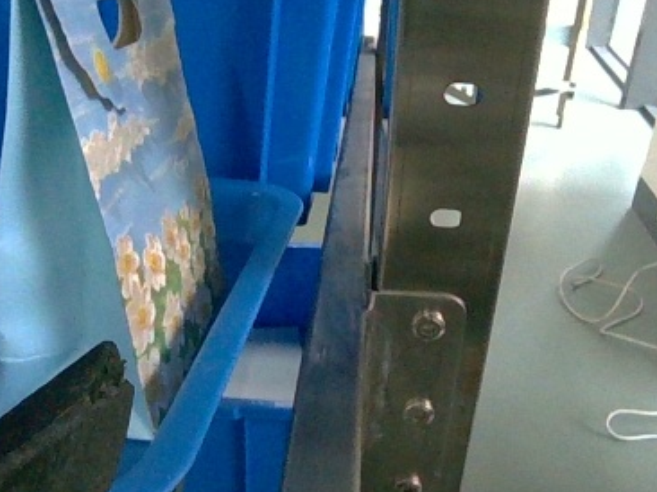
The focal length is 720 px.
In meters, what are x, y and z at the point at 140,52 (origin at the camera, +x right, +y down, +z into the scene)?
(-0.070, -0.072, 0.269)

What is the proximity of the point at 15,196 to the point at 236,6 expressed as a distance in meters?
0.21

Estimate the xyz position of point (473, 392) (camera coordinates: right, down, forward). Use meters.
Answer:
(0.064, 0.064, 0.315)

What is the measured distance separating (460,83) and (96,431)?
7.23 inches

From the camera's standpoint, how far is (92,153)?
0.22 m

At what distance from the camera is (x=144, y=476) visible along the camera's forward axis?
0.660 feet

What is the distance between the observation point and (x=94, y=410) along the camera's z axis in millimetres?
87

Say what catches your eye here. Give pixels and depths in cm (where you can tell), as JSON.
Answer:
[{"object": "gift bag", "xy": [113, 180], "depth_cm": 23.4}, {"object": "white cable", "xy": [652, 347]}, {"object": "steel post", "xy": [480, 29], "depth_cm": 22.8}]

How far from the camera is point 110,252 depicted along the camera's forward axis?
0.775 feet

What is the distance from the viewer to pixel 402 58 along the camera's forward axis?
0.770ft

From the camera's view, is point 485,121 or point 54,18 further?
point 485,121

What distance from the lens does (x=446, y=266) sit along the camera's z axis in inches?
10.96

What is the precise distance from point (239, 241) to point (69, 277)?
0.551ft

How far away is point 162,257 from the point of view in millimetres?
273

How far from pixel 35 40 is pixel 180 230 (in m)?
0.11

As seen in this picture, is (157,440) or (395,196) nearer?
(157,440)

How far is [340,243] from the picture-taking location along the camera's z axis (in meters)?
0.35

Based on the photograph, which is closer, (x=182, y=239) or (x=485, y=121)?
(x=485, y=121)
